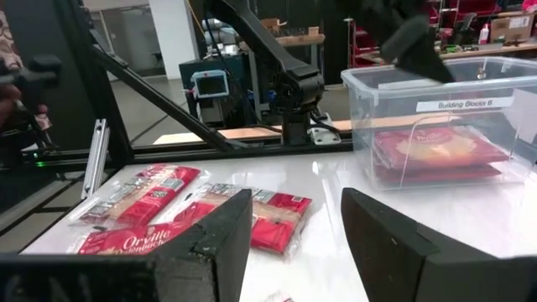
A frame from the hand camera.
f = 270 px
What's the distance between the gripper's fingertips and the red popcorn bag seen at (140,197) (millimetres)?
353 mm.
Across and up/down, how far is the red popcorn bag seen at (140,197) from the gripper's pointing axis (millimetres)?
Left: 201 mm, then down: 146 mm.
